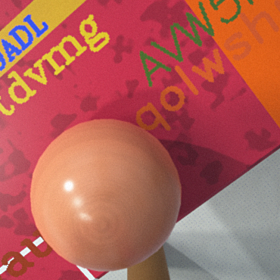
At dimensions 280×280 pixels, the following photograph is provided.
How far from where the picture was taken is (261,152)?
12.8cm

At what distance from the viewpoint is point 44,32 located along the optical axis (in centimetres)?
11.7

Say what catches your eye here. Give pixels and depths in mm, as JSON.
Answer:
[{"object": "ball", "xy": [105, 194], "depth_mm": 85}]

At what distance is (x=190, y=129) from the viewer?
126mm

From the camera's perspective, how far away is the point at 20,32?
0.12 metres

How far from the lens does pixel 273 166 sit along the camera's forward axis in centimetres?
88.2

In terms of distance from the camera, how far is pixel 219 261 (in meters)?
0.93

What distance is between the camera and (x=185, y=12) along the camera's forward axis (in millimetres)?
118

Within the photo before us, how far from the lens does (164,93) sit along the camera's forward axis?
12.3 centimetres
